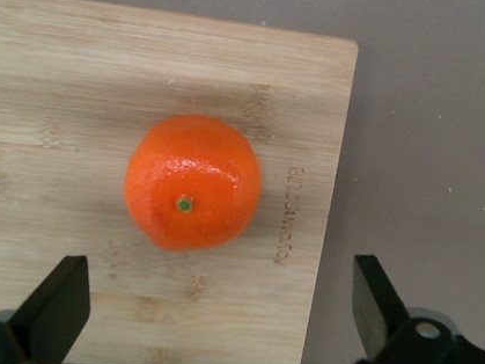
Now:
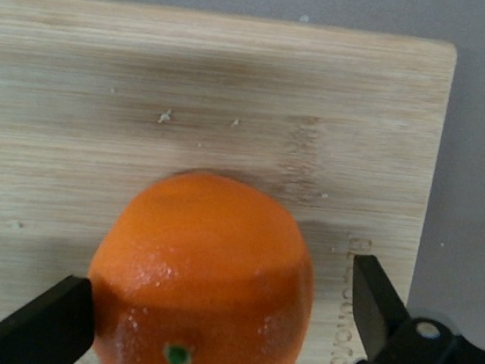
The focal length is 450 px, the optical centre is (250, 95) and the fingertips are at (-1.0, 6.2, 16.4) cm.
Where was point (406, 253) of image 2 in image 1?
[327, 178]
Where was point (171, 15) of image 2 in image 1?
[178, 18]
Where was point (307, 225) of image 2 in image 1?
[261, 156]
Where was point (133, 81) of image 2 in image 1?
[153, 58]
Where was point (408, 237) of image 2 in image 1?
[327, 167]
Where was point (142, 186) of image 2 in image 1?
[156, 126]
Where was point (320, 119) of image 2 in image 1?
[270, 87]
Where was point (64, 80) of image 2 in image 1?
[110, 56]
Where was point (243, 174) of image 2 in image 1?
[220, 120]
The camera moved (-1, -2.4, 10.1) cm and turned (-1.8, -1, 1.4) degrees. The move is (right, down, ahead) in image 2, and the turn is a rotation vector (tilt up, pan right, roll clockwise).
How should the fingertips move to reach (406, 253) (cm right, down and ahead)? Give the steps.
Same point in image 1: (327, 178)
Lens distortion: small
Without the rotation = (327, 178) rotated by (1.8, 1, -1.4) degrees = (337, 162)
Parallax in y = 162 - 253 = -91 px
Pixels from centre = 162 - 95 = 67 px
Depth = (focal length · move down - pixels from centre · move ahead) / parallax = (450 · (-2.4) - 67 · 10.1) / (-91) = (-1080 - 676.7) / (-91) = -1756.7 / (-91) = 19.3 cm
Right of the camera = (x - centre x) · depth / focal length = (406 - 250) · 19.3 / 450 = 6.7 cm
Down from the camera = (y - centre y) · depth / focal length = (253 - 95) · 19.3 / 450 = 6.8 cm
From the fingertips = (right, down, depth) - fingertips = (6.7, 6.8, 19.3) - (-1.0, 6.2, 16.4) = (7.7, 0.6, 2.9) cm
Between the fingers? no
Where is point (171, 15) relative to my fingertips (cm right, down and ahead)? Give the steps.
Same point in image 1: (178, 18)
Lens distortion: small
Without the rotation = (178, 18) rotated by (1.8, 1, -1.4) degrees = (184, 5)
Parallax in x = 184 - 171 = 13 px
Pixels from centre = 184 - 250 = -66 px
Depth = (focal length · move right - pixels from centre · move ahead) / parallax = (450 · (-1) - (-66) · 10.1) / 13 = (-450 - (-666.6)) / 13 = 216.6 / 13 = 16.7 cm
Right of the camera = (x - centre x) · depth / focal length = (171 - 250) · 16.7 / 450 = -2.9 cm
Down from the camera = (y - centre y) · depth / focal length = (15 - 95) · 16.7 / 450 = -3.0 cm
From the fingertips = (right, down, depth) - fingertips = (-2.9, -3.0, 16.7) - (-1.0, 6.2, 16.4) = (-1.9, -9.2, 0.3) cm
Between the fingers? no
